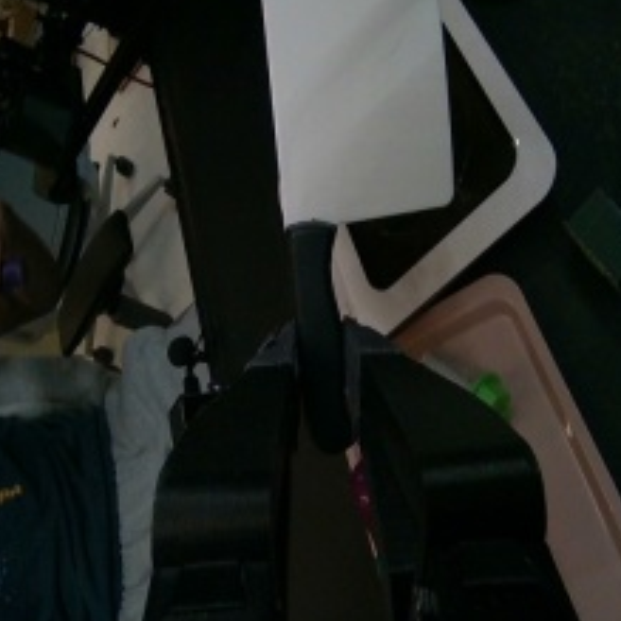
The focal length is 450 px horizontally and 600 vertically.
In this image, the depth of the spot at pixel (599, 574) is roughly 23.8cm.
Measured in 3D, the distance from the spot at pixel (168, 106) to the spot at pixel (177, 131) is 4.1cm.
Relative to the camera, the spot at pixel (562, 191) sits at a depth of 27.1cm.
